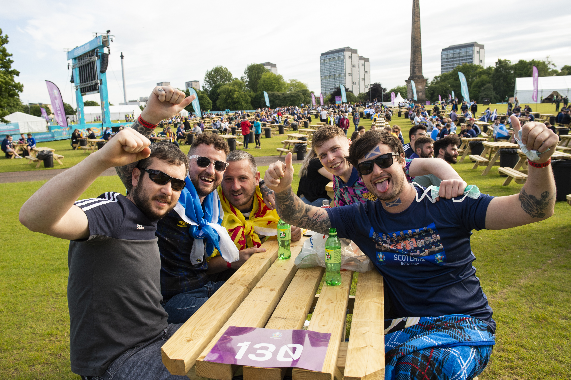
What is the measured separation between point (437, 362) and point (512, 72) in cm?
9695

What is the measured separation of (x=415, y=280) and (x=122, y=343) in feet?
5.71

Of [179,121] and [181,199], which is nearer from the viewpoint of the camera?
[181,199]

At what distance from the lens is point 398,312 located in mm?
2332

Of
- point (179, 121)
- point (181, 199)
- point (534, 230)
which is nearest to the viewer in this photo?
point (181, 199)

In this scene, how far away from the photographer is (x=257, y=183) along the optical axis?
333 centimetres

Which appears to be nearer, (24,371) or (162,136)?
(24,371)

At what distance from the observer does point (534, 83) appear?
96.4ft

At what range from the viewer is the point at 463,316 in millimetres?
2035

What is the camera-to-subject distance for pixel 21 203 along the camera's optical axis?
927 cm

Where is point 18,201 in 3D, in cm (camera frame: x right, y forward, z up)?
(-726, 956, -31)

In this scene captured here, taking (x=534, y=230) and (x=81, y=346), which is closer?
(x=81, y=346)

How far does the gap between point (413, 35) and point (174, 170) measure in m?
71.6

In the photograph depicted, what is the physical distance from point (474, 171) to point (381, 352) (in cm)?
1175

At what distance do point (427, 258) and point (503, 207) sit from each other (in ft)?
1.70

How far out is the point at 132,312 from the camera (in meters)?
1.94

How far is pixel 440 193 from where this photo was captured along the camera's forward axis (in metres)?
2.23

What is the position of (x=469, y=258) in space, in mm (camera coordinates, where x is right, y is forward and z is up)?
(1154, 2209, -433)

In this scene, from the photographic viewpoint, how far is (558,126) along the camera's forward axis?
20203 mm

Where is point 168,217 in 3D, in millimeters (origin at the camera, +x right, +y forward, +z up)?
(-907, 2721, -214)

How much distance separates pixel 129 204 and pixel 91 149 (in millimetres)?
23529

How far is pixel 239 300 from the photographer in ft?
6.94

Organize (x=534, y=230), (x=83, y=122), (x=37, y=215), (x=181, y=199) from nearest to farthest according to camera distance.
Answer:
(x=37, y=215) → (x=181, y=199) → (x=534, y=230) → (x=83, y=122)
